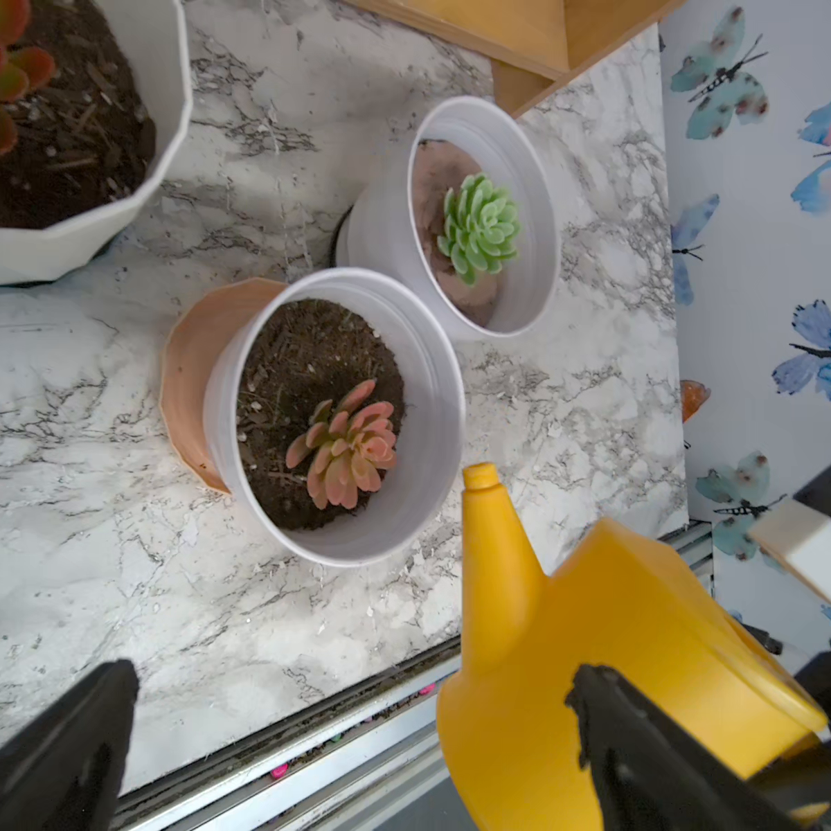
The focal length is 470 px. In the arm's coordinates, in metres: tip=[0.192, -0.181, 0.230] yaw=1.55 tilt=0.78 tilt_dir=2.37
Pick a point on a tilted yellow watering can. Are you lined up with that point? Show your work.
Tilted yellow watering can: at (619, 647)
Going straight down, the gripper lands at: (144, 537)
Offset right in the image ≈ 0.131 m
Offset up in the image ≈ -0.023 m
Image right, in the arm's axes = (cos(yaw), sin(yaw)) = (cos(1.55), sin(1.55)) = (0.021, 1.000)
Image up, in the arm's axes = (-sin(yaw), cos(yaw)) = (-1.000, 0.021)
Move = offset right × image right + offset up × image up = 0.131 × (0.021, 1.000) + (-0.023) × (-1.000, 0.021) = (0.026, 0.131) m
New position = tip + move = (0.192, -0.181) + (0.026, 0.131) = (0.218, -0.050) m
Length of the move = √(0.026² + 0.131²) = 0.134 m
Lined up (within 0.02 m)? 0.134 ≥ 0.02, so no
